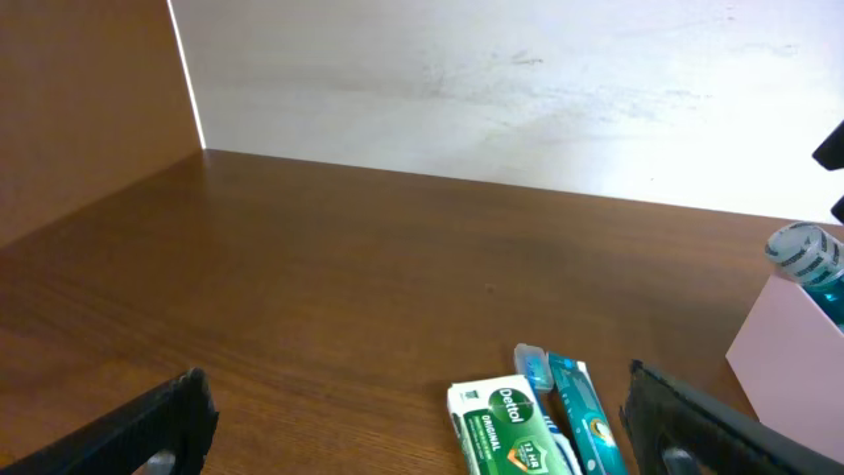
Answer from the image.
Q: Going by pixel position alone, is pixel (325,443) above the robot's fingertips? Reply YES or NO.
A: NO
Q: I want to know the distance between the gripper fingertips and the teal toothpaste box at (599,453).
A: approx. 8.0 inches
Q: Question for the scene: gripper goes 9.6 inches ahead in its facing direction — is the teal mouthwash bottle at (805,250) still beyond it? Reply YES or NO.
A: NO
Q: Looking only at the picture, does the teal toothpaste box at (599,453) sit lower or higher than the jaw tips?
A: lower
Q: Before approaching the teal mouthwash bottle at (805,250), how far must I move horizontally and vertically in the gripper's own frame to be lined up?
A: right 9.2 inches; down 1.9 inches
